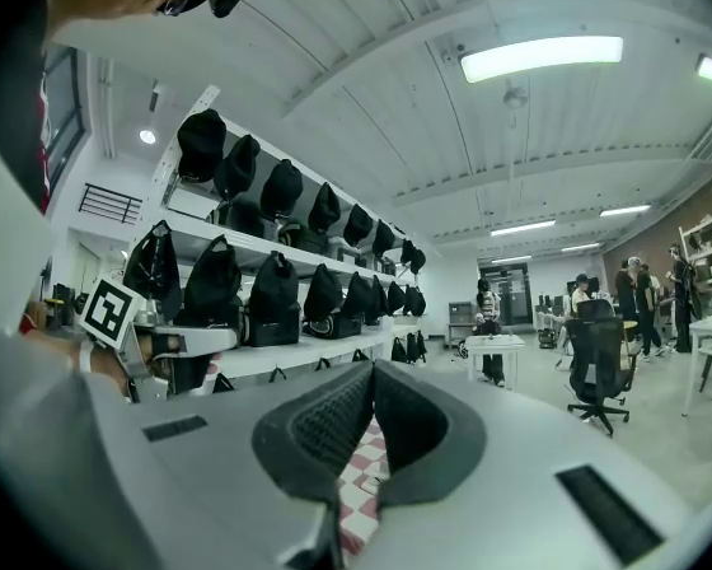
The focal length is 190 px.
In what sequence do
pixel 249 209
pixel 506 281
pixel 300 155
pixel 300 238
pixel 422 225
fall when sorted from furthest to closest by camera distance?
pixel 506 281, pixel 422 225, pixel 300 155, pixel 300 238, pixel 249 209

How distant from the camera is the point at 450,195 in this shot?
2.282m

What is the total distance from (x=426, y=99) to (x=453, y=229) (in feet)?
10.036

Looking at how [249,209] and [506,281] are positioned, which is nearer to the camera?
[249,209]

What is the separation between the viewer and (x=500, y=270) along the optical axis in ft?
13.898

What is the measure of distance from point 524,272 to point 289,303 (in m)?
5.570

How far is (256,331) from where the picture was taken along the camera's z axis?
79.4 cm

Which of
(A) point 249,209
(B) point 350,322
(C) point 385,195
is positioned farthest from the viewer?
(C) point 385,195

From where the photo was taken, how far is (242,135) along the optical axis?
1.809 feet

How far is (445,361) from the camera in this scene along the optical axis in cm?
349.1

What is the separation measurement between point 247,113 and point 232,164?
1502mm

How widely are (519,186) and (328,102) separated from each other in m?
2.766

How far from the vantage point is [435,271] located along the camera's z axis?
466.6 cm

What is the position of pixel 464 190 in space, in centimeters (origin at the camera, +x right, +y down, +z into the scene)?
(141.9, -123.5, 209.9)

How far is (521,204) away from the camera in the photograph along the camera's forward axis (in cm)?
243.4

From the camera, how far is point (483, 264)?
14.473ft

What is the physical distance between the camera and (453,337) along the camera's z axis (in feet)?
14.827

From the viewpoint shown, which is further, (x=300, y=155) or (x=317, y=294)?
(x=300, y=155)

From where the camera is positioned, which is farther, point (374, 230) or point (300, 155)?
point (300, 155)

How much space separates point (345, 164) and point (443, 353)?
4.282m

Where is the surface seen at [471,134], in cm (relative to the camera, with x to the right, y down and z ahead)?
(114.6, -151.8, 139.5)

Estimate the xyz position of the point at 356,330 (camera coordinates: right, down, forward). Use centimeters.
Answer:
(0.2, 30.1, 126.9)

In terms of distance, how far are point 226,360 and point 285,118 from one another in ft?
5.684
